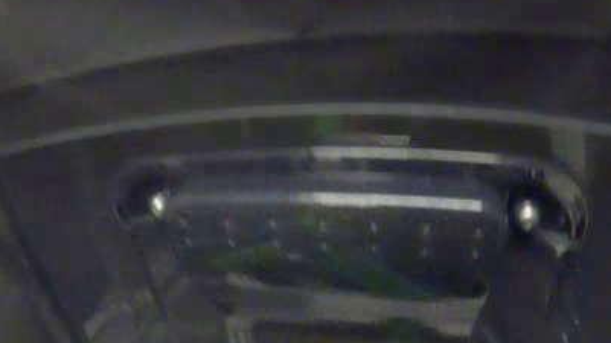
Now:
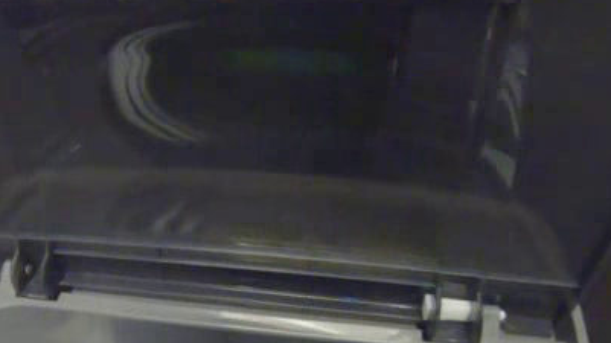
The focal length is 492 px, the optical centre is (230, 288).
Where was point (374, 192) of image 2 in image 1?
out of view
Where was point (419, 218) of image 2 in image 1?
out of view
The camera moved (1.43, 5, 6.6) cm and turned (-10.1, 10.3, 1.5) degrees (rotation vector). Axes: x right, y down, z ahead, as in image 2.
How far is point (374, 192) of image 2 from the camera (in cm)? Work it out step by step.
Same point in image 1: out of view, so can't triangulate
Depth ≈ 20.3 cm
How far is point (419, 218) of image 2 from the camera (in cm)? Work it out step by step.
Same point in image 1: out of view, so can't triangulate
Depth ≈ 20.7 cm
